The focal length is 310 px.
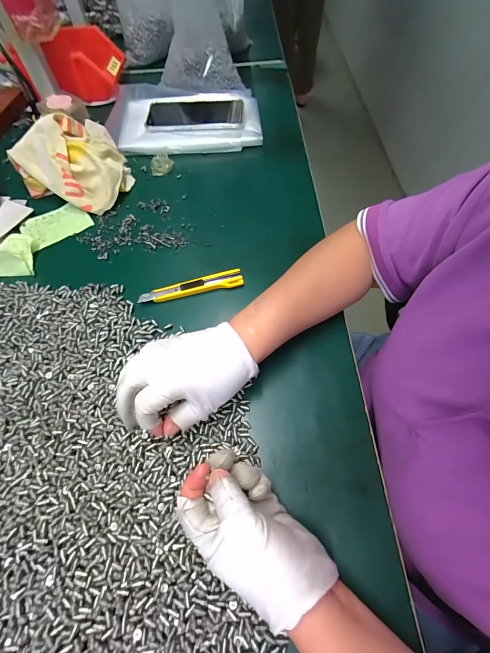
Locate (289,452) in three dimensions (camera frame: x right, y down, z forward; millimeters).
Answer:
(43, 123, 306)

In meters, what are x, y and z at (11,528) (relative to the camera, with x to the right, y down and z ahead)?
(-0.198, 0.171, 0.267)

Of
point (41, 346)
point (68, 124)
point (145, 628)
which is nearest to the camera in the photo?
point (145, 628)

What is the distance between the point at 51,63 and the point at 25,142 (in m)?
0.216

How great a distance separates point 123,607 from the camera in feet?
0.795

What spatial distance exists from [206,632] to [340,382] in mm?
237

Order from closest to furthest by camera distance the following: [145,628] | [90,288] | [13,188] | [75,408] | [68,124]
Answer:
[145,628], [75,408], [90,288], [68,124], [13,188]

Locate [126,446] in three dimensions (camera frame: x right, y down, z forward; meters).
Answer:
(-0.115, 0.116, 0.304)

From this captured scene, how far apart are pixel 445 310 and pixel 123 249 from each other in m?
0.388

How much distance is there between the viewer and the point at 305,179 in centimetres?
50.5

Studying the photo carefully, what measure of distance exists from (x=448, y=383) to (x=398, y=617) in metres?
0.174

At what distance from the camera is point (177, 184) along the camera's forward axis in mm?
494

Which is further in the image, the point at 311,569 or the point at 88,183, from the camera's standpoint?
the point at 88,183

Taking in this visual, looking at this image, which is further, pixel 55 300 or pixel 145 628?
pixel 55 300

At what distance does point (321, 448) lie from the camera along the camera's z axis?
1.002 feet

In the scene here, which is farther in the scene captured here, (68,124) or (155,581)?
(68,124)

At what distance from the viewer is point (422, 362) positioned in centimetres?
27.2

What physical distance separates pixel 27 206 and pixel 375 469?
22.89 inches

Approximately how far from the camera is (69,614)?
0.238m

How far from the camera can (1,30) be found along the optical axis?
18.63 inches

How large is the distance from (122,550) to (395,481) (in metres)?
0.236

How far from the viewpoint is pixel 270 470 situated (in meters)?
0.299

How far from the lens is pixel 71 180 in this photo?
45.2 centimetres
